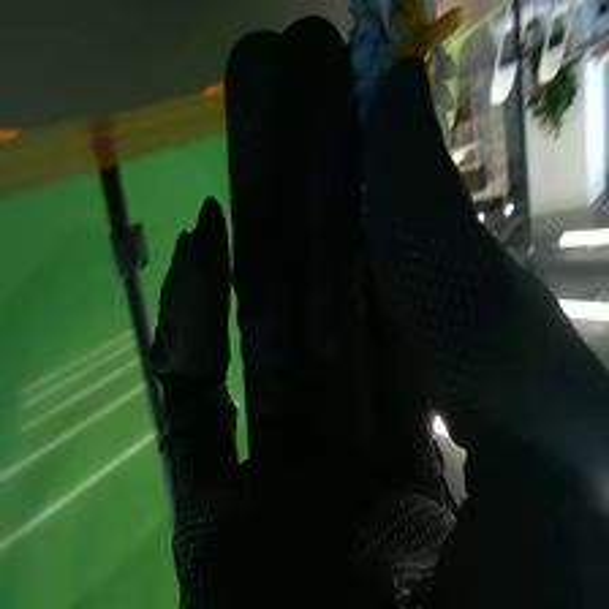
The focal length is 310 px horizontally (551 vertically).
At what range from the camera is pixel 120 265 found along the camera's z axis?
1.209ft

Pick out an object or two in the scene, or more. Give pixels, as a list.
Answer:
- blue flower (368, 44)

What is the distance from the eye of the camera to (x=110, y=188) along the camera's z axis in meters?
0.361

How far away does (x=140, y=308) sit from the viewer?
38.1cm
